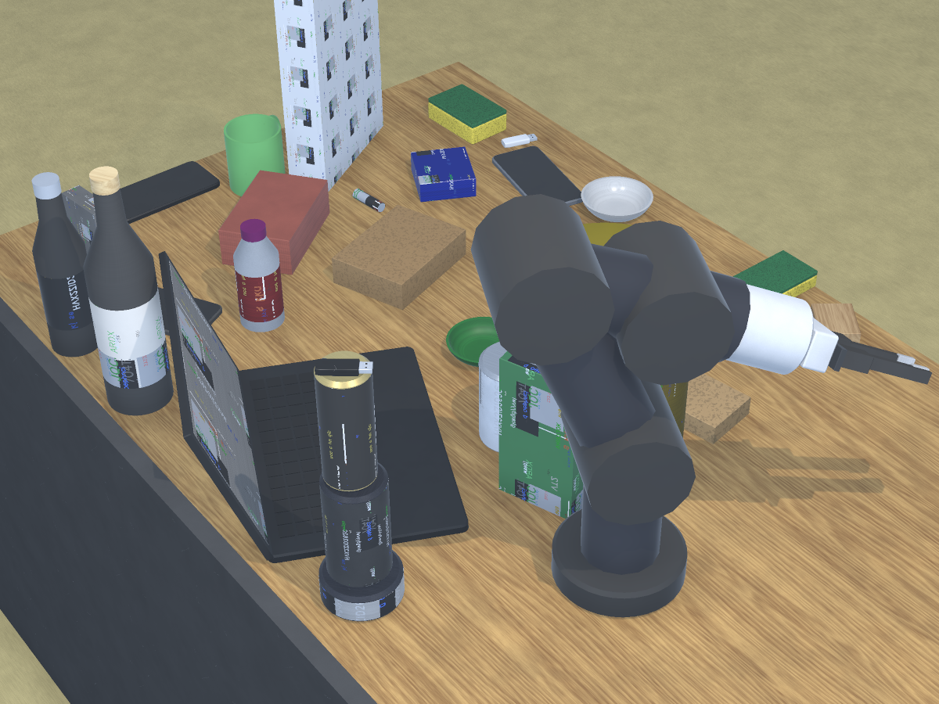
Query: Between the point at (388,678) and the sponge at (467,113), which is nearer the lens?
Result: The point at (388,678) sits closer.
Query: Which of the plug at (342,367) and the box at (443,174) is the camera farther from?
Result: The box is further.
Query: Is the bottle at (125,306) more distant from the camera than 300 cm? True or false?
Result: False
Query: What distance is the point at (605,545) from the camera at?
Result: Looks like 165 cm.
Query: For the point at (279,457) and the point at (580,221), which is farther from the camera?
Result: It's the point at (279,457).
